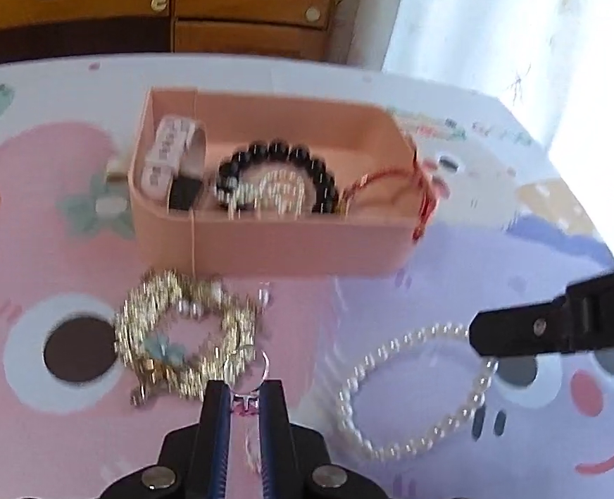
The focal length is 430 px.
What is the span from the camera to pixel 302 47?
0.90 metres

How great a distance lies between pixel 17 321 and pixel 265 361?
136 mm

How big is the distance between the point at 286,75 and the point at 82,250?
0.942 ft

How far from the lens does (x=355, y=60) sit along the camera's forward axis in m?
0.77

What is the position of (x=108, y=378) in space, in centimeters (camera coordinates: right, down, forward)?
(-9.4, 6.2, 18.6)

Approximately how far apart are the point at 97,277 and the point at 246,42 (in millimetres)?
800

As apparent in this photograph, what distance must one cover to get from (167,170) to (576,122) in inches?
16.44

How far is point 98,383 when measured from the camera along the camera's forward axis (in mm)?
183

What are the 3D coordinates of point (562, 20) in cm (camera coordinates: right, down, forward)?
(28.5, -24.7, 36.2)

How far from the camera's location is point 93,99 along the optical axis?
0.34m

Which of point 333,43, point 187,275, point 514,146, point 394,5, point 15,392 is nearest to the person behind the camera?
point 15,392

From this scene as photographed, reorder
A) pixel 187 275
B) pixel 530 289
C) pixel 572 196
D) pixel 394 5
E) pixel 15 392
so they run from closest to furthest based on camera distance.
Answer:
pixel 15 392, pixel 187 275, pixel 530 289, pixel 572 196, pixel 394 5

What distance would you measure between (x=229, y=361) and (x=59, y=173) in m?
0.19

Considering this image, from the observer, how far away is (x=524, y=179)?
38.6 cm

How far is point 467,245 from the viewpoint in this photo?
30.1 cm

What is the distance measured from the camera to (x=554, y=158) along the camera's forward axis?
1.423ft

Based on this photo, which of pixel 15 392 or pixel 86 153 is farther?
pixel 86 153

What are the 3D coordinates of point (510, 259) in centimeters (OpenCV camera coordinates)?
(15.4, 0.5, 30.2)

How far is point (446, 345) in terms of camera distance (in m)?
0.24

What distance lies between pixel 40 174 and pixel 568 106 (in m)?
0.51

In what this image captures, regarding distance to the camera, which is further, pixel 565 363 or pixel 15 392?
pixel 565 363

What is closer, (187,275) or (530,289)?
(187,275)

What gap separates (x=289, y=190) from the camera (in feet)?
0.95
